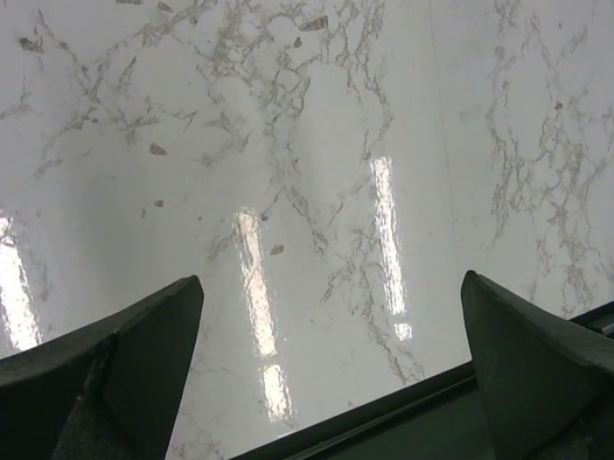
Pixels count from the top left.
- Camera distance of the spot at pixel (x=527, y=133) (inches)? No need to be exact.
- Around 17 inches.
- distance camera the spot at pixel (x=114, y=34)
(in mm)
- Around 281 millimeters.
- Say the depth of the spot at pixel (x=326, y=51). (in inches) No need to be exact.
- Around 13 inches.
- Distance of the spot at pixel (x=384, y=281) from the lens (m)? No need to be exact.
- Around 0.37 meters.
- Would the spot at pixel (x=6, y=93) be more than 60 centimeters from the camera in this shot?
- No.
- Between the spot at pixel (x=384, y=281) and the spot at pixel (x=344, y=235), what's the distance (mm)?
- Around 54 millimeters.
